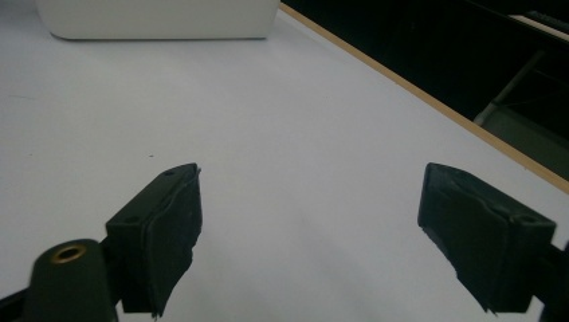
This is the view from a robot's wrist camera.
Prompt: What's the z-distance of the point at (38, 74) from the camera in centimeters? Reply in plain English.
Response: The point at (38, 74) has a depth from the camera of 23.6 cm.

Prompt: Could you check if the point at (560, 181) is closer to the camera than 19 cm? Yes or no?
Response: No.

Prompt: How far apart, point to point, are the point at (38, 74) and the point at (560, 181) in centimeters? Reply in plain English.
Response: The point at (560, 181) lies at a distance from the point at (38, 74) of about 60.5 cm.

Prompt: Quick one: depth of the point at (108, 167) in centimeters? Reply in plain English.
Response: Relative to the camera, the point at (108, 167) sits at a depth of 19.0 cm.

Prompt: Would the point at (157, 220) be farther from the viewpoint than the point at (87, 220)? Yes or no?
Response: No.

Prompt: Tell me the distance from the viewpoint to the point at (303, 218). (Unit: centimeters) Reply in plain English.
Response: From the lens, the point at (303, 218) is about 20.4 cm away.

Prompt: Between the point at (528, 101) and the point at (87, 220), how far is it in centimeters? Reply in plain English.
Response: Between the point at (87, 220) and the point at (528, 101), the distance is 182.9 cm.

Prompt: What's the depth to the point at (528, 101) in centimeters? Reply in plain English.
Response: Seen from the camera, the point at (528, 101) lies at a depth of 140.9 cm.

